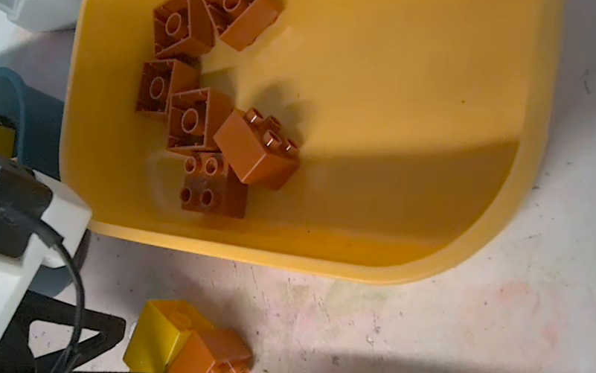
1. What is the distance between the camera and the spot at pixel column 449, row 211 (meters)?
approximately 0.227 meters
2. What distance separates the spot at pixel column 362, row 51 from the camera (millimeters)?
approximately 261 millimeters
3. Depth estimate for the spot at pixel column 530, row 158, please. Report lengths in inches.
approximately 6.1 inches
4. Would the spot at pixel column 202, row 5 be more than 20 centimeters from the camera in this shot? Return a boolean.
true
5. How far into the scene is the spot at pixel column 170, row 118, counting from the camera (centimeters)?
approximately 29.3 centimeters
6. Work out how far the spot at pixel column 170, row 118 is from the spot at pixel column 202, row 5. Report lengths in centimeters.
approximately 6.8 centimeters
